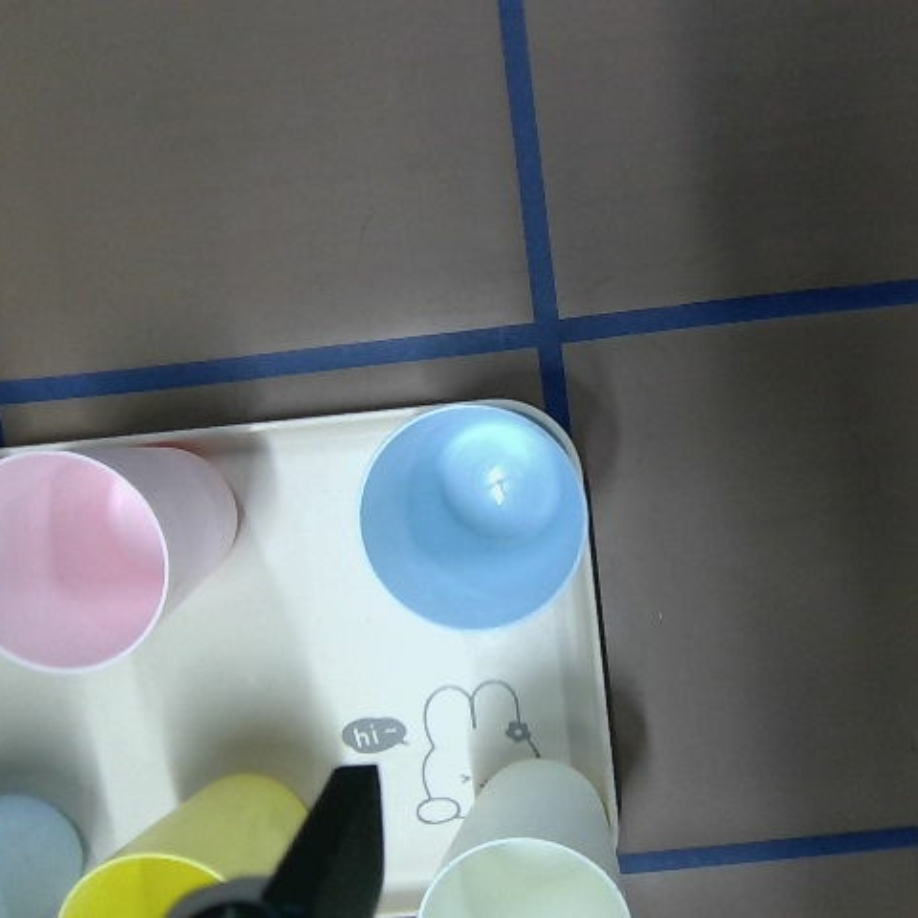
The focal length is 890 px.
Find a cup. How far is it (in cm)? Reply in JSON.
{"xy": [96, 540], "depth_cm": 35.7}
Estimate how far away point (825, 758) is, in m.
0.39
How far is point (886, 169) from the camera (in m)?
0.36
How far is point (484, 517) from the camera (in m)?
0.38
